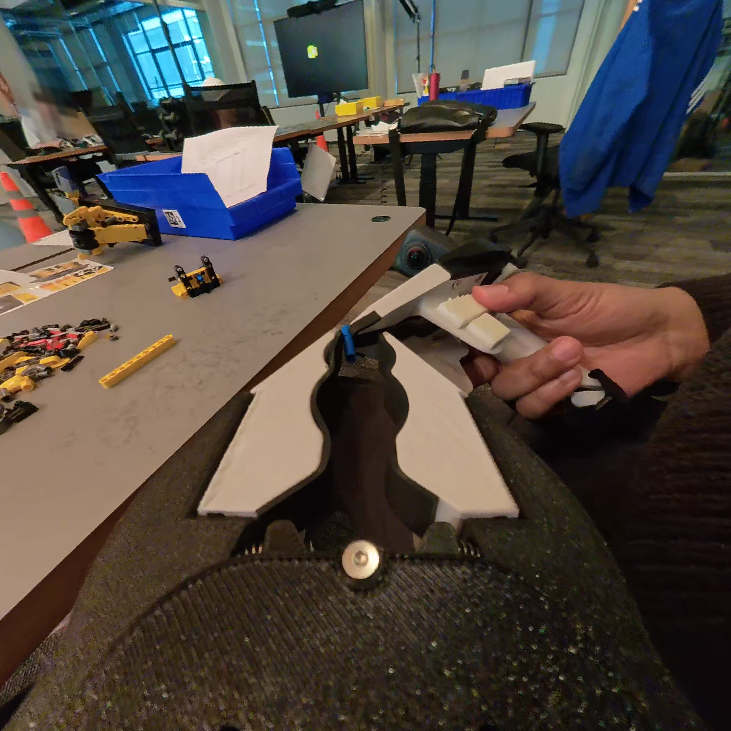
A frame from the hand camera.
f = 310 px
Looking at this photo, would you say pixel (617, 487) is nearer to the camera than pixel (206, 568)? Nope.
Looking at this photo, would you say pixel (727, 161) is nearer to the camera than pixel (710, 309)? Nope.
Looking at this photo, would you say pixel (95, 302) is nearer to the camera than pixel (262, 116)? Yep.
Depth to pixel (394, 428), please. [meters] Around 0.231 m.
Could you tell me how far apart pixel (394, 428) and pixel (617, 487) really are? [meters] Roughly 0.131 m.
